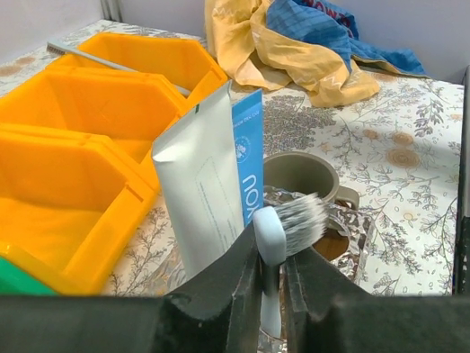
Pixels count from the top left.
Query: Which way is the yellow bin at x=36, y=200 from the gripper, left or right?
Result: left
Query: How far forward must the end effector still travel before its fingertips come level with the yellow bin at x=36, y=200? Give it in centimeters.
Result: 14.0
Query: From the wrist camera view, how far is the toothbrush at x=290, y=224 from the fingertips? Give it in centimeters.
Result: 4.9
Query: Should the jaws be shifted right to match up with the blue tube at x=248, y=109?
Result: No
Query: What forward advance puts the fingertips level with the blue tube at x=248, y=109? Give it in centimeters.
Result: 6.4
